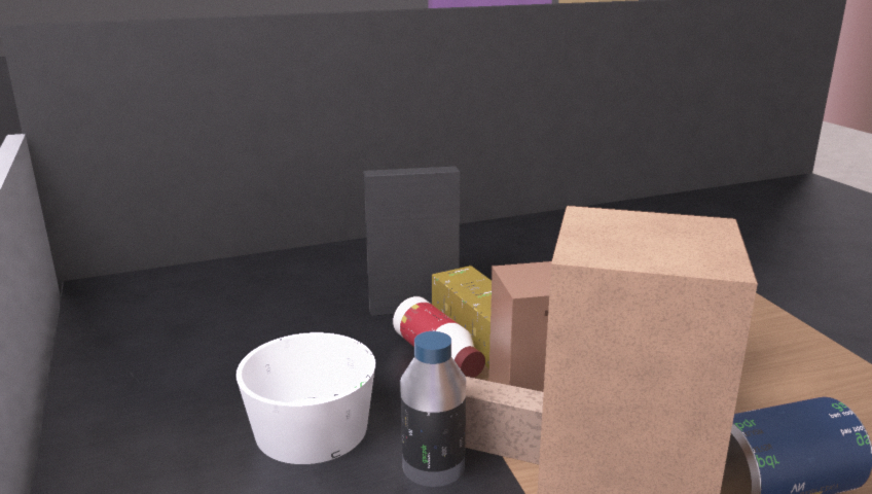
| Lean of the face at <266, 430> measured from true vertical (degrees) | 9° |
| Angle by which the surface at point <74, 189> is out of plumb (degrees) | 0° |
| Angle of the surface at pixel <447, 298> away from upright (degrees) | 0° |
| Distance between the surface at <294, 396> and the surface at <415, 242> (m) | 0.235 m |
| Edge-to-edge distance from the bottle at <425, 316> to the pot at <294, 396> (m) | 0.086 m |
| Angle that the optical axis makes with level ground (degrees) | 23° |
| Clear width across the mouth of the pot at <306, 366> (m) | 0.113 m |
